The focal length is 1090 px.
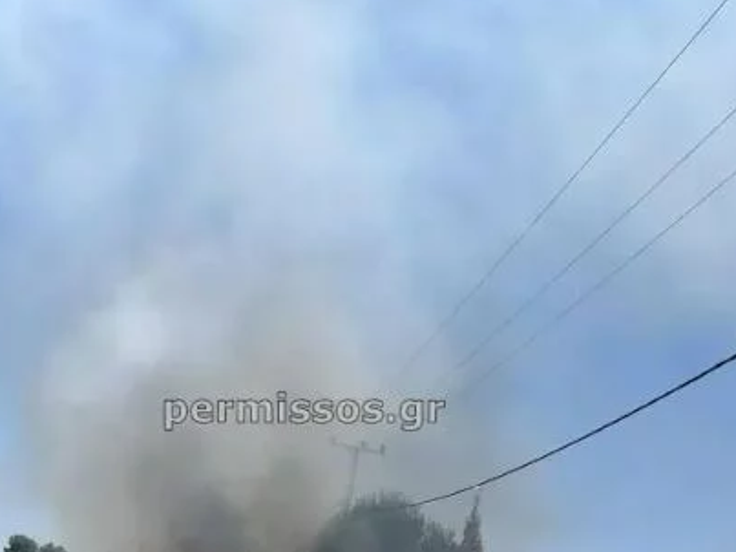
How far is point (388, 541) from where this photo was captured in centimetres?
5349

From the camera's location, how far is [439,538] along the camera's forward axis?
57366 mm

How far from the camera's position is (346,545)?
52.4 m

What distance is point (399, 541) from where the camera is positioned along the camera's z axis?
5389 cm

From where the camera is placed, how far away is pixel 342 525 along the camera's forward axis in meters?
53.0

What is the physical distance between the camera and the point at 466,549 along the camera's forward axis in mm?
58087

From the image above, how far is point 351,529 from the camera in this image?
173ft

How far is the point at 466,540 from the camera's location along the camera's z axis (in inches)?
2288

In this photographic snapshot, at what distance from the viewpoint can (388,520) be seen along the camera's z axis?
2121 inches
